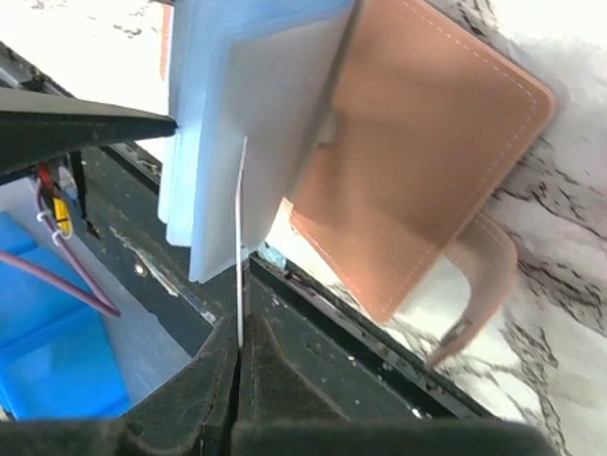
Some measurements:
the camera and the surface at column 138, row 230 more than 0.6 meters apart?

no

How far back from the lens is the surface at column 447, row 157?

About 0.154 meters.

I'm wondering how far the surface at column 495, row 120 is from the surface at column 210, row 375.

It's about 0.095 meters.

